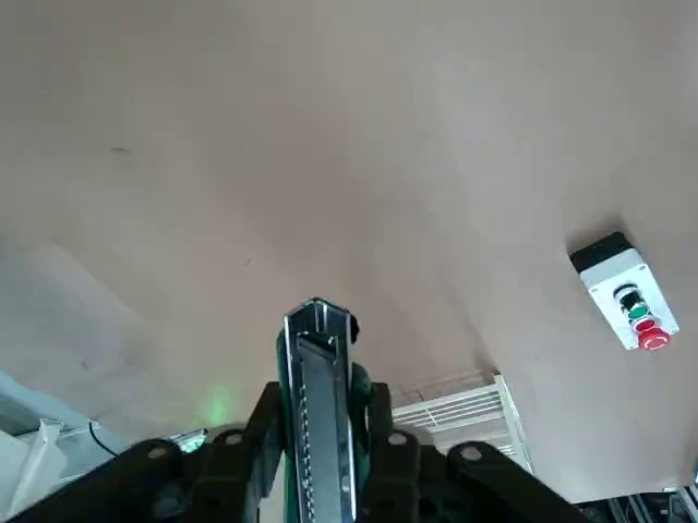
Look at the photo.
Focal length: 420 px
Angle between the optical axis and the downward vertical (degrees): 41
